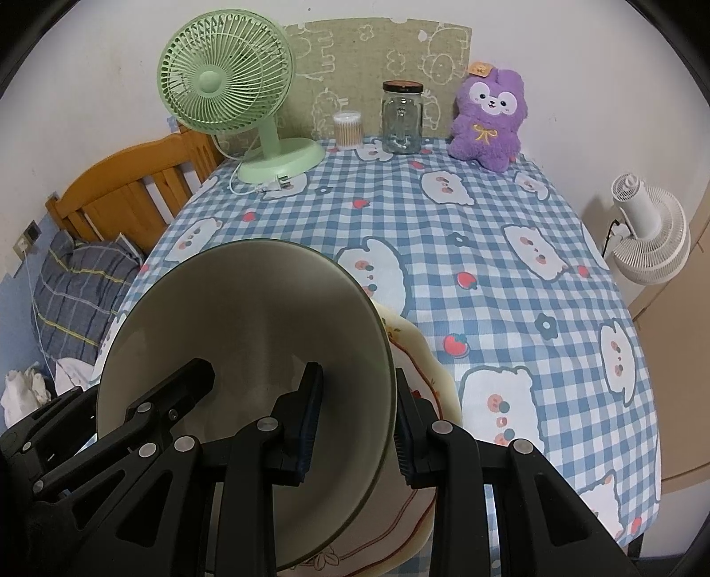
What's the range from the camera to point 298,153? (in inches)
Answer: 17.3
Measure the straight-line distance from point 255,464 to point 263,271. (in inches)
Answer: 3.1
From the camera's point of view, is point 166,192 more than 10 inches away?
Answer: yes
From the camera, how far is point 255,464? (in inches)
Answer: 2.3
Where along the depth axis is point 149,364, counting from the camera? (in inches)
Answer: 4.2
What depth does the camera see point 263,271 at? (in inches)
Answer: 4.5
